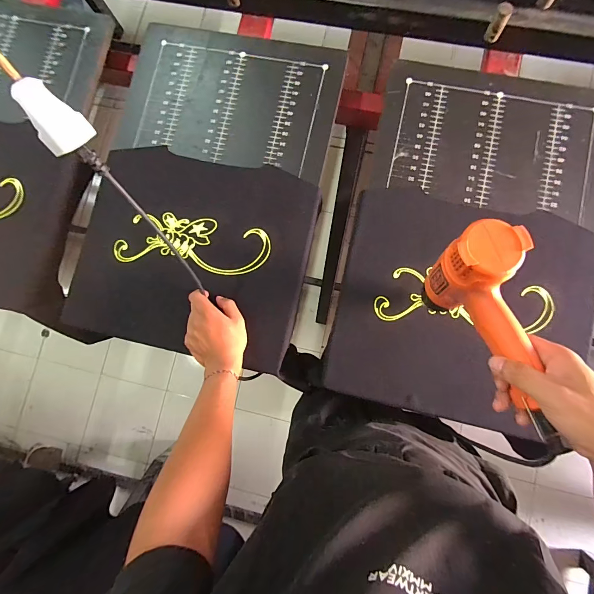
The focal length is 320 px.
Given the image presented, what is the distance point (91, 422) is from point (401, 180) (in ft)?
5.586

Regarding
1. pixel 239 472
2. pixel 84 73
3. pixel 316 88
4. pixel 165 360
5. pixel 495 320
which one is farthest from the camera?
pixel 165 360

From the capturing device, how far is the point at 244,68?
1.991 ft

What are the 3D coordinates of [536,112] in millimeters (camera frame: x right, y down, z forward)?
(418, -323, 545)

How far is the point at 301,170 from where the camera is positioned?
0.577 m

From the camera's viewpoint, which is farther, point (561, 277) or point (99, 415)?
point (99, 415)

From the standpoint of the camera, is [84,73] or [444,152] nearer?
[444,152]

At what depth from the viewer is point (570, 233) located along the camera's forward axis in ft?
1.718

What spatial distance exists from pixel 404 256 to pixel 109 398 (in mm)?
1558

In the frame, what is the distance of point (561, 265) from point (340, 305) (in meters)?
0.375

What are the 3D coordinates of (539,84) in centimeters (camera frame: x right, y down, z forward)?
(43.0, -37.8, 55.1)

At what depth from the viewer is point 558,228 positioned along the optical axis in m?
0.526

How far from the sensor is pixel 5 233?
0.925 metres

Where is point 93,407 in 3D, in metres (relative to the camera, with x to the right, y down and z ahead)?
(-0.952, 0.515, 1.564)

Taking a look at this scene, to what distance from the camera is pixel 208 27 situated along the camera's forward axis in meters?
0.633

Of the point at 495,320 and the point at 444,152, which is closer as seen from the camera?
the point at 495,320

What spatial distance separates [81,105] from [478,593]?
911mm

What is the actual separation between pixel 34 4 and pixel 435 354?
1.101 meters

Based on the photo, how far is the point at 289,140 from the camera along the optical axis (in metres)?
0.584

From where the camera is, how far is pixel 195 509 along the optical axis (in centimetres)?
33.7

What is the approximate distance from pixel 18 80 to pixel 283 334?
0.438 m

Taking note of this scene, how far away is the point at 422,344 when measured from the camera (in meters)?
0.531

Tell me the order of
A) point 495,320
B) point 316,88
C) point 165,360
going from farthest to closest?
point 165,360 > point 316,88 > point 495,320
